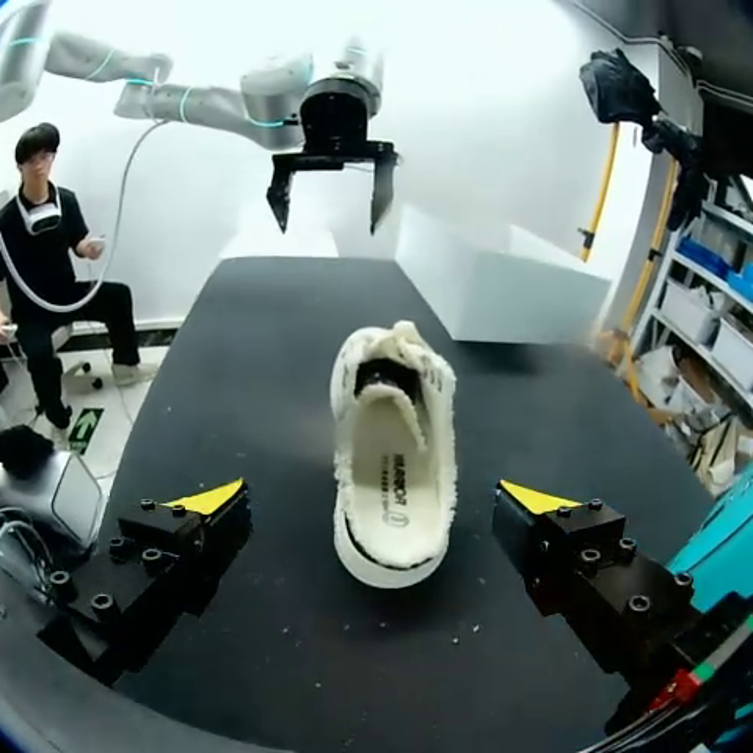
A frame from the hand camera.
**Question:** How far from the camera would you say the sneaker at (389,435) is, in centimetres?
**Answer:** About 23.8 centimetres.

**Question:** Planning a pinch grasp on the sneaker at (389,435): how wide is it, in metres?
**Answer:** About 0.078 metres.

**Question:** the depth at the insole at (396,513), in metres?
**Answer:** About 0.201 metres.

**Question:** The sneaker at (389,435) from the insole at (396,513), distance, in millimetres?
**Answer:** About 59 millimetres.

